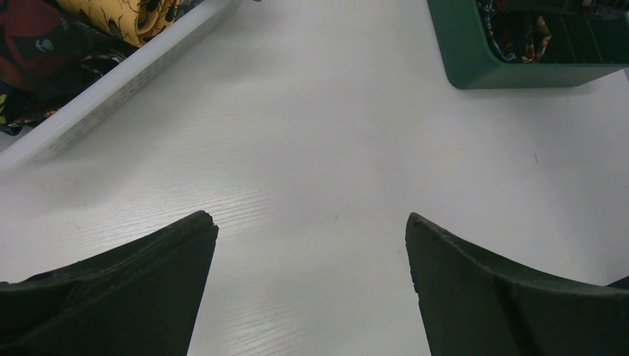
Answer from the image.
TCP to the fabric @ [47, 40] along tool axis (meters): 0.130
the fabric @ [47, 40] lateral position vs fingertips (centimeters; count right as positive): -18.3
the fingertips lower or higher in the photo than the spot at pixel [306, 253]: higher
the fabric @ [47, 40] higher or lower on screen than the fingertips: higher
